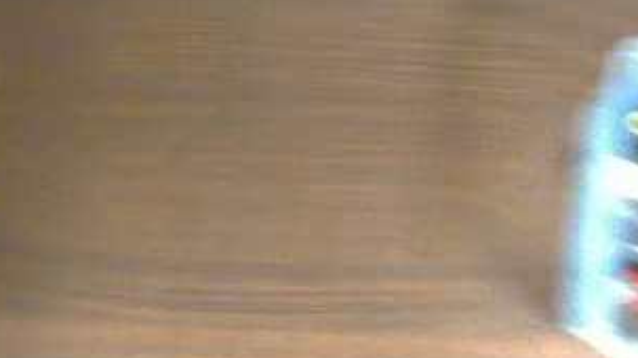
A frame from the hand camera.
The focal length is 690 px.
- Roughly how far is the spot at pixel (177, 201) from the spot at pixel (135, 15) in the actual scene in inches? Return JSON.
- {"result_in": 5.7}
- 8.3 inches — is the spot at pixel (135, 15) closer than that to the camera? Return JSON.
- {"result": false}
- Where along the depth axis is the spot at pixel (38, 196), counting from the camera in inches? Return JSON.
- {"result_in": 19.3}
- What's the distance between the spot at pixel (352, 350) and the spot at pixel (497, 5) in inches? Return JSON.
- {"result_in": 10.7}
